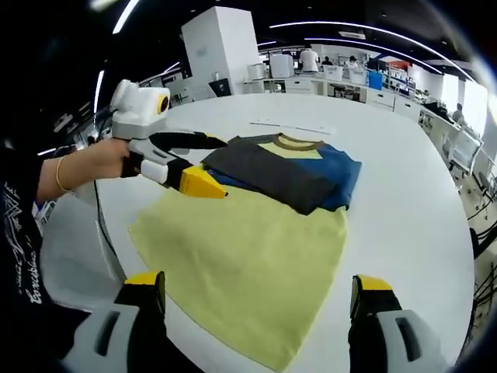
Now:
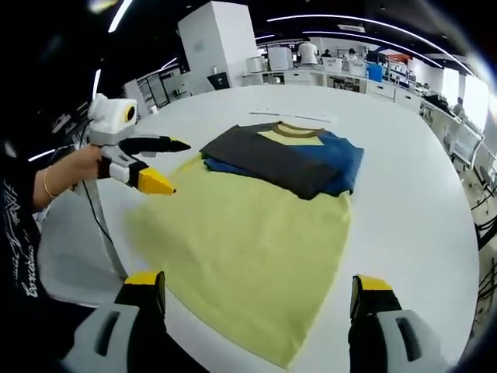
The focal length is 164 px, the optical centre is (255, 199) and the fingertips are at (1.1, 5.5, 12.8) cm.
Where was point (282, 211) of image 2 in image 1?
[280, 226]
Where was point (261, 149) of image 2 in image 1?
[261, 162]
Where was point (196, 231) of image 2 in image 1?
[197, 241]
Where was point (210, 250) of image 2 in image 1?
[210, 261]
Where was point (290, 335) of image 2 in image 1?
[286, 342]
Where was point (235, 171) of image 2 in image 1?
[235, 184]
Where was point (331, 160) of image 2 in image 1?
[329, 174]
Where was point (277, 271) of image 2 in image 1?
[275, 283]
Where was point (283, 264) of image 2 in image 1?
[280, 276]
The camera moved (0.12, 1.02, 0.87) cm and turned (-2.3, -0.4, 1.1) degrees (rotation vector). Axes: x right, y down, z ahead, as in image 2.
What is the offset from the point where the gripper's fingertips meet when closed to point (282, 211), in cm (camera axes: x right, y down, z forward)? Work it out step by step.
Same point in image 1: (280, 226)
Lens distortion: small
Without the rotation = (280, 226) rotated by (2.3, 0.4, -1.1) degrees = (281, 219)
Parallax in y = 219 - 211 = 8 px, too small to triangulate
Depth ≈ 22.0 cm
Right of the camera = (x - centre x) × depth / focal length = (282 - 255) × 22.0 / 164 = 3.6 cm
Down from the camera = (y - centre y) × depth / focal length = (211 - 199) × 22.0 / 164 = 1.6 cm
Offset = (right, down, depth) - fingertips = (3.6, 1.6, 22.0) - (1.1, 5.5, 12.8) = (2.5, -3.9, 9.2) cm
Is that point where the fingertips would close? no
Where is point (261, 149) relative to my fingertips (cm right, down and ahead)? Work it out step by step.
Same point in image 1: (261, 162)
Lens distortion: small
Without the rotation = (261, 162) rotated by (2.3, 0.4, -1.1) degrees = (261, 155)
Parallax in y = 155 - 149 = 6 px, too small to triangulate
Depth ≈ 32.8 cm
Right of the camera ≈ 1.1 cm
Down from the camera ≈ -10.3 cm
Offset = (right, down, depth) - fingertips = (1.1, -10.3, 32.8) - (1.1, 5.5, 12.8) = (0.0, -15.8, 20.0) cm
Is that point where the fingertips would close? no
